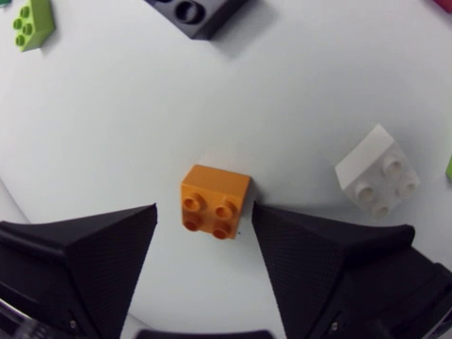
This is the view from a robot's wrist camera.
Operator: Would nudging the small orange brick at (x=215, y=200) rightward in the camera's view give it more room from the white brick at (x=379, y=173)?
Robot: No.
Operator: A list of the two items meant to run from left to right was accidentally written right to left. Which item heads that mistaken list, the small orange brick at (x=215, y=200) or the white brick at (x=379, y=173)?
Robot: The white brick.
